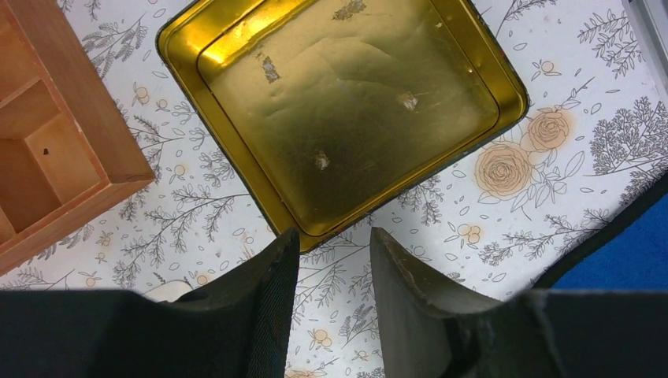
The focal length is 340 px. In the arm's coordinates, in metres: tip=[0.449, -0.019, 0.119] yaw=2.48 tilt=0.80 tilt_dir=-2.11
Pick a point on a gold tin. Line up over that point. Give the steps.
Gold tin: pixel (349, 92)
Where the gripper would land: (355, 204)
Offset right in the picture ≈ -0.003 m
Offset up in the picture ≈ 0.082 m
Picture right, in the arm's axes = (cos(yaw), sin(yaw)) = (cos(2.48), sin(2.48)) = (-0.789, 0.614)
Picture up, in the arm's axes = (-sin(yaw), cos(yaw)) = (-0.614, -0.789)
Move = offset right · picture right + offset up · picture up = -0.003 · (-0.789, 0.614) + 0.082 · (-0.614, -0.789) = (-0.048, -0.067) m
Goal = tip + move = (0.449, -0.019) + (-0.048, -0.067) = (0.401, -0.086) m
Length of the move = √((-0.048)² + (-0.067)²) = 0.082 m
Lined up before the move (within 0.02 m)? 0.082 ≥ 0.02, so no
